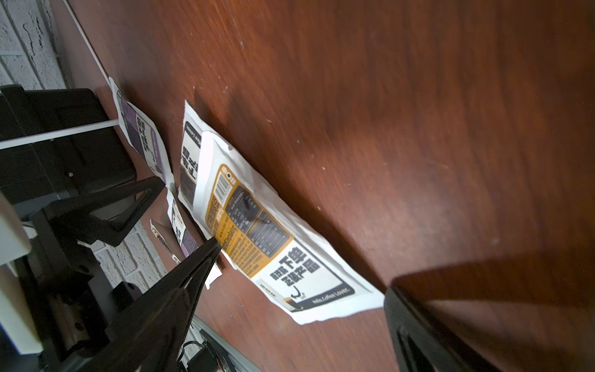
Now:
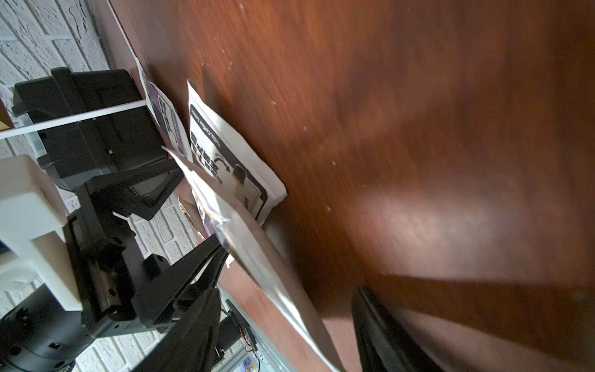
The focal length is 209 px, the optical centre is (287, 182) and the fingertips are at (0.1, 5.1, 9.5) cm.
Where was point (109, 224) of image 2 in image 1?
[74, 252]
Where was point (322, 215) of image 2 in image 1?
[313, 214]
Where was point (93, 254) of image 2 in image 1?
[55, 286]
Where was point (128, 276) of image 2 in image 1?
[96, 307]
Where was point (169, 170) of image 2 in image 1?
[141, 190]
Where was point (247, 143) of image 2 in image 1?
[241, 155]
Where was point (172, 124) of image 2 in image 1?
[150, 143]
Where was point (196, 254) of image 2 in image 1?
[180, 270]
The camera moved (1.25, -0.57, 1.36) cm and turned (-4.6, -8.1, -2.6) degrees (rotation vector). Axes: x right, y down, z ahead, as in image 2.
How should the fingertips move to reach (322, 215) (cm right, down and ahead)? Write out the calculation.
In image 1: (313, 214)
Lens distortion: small
Corrected for the turn = (313, 214) rotated by (4.6, 8.1, 2.6) degrees = (342, 199)
Disparity in x = 342 - 322 = 20 px
Pixels from centre = 342 - 287 = 55 px
Depth = (focal length · move right - pixels from centre · move ahead) / disparity = (209 · 1.25 - 55 · 1.36) / 20 = (261.25 - 74.8) / 20 = 186.45 / 20 = 9.3 cm
Right of the camera = (x - centre x) · depth / focal length = (322 - 287) · 9.3 / 209 = 1.6 cm
Down from the camera = (y - centre y) · depth / focal length = (215 - 182) · 9.3 / 209 = 1.5 cm
From the fingertips = (right, down, depth) - fingertips = (1.6, 1.5, 9.3) - (0.1, 5.1, 9.5) = (1.5, -3.6, -0.2) cm
Between the fingers? no
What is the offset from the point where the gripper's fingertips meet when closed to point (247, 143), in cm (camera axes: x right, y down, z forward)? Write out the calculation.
In image 1: (241, 155)
Lens distortion: small
Corrected for the turn = (241, 155) rotated by (4.6, 8.1, 2.6) degrees = (272, 137)
Disparity in x = 272 - 247 = 25 px
Pixels from centre = 272 - 287 = -15 px
Depth = (focal length · move right - pixels from centre · move ahead) / disparity = (209 · 1.25 - (-15) · 1.36) / 25 = (261.25 - (-20.4)) / 25 = 281.65 / 25 = 11.3 cm
Right of the camera = (x - centre x) · depth / focal length = (247 - 287) · 11.3 / 209 = -2.2 cm
Down from the camera = (y - centre y) · depth / focal length = (143 - 182) · 11.3 / 209 = -2.1 cm
From the fingertips = (right, down, depth) - fingertips = (-2.2, -2.1, 11.3) - (0.1, 5.1, 9.5) = (-2.3, -7.2, 1.8) cm
Between the fingers? no
